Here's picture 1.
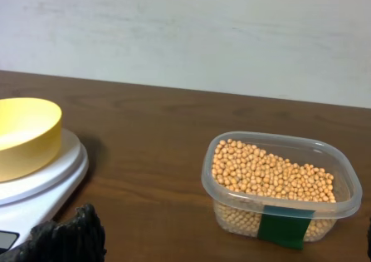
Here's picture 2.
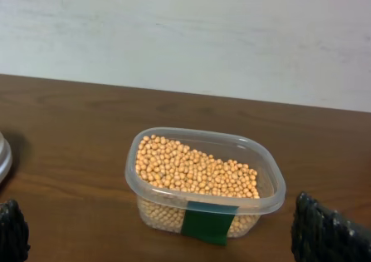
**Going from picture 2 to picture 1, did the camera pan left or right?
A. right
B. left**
B

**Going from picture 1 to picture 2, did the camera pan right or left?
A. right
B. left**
A

